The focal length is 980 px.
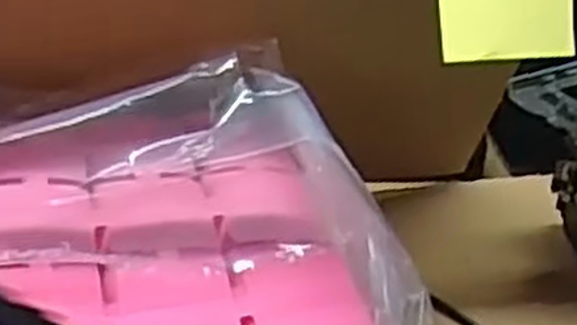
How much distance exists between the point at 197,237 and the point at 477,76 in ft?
1.421

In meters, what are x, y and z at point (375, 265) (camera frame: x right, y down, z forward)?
(0.057, 0.067, 0.640)

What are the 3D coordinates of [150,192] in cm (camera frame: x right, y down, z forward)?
(-10.1, 2.2, 72.2)

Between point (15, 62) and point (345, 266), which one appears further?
point (15, 62)

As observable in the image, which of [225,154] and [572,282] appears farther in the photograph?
[572,282]

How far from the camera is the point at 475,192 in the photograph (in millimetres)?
1039

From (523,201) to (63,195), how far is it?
503mm

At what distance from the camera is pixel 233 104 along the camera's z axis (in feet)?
2.464

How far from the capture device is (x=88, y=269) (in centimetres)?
63.9

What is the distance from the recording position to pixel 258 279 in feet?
2.115

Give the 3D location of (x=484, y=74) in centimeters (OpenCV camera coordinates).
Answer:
(19.8, -8.9, 99.5)

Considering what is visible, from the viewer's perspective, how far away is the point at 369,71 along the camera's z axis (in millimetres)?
1040

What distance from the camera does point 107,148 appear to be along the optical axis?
0.767m

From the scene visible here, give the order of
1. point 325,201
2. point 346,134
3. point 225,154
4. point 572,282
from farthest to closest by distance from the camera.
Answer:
point 346,134
point 572,282
point 225,154
point 325,201

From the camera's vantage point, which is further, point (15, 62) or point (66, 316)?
point (15, 62)

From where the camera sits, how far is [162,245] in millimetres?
669

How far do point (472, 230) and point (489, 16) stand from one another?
23.20 inches

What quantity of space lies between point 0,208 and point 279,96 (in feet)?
0.740

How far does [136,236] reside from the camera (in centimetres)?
67.6

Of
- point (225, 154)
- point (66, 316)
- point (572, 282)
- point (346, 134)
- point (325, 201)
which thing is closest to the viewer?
point (66, 316)

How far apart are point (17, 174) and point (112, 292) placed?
14.7 centimetres

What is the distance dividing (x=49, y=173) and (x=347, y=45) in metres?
0.407

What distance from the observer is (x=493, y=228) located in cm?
101.6
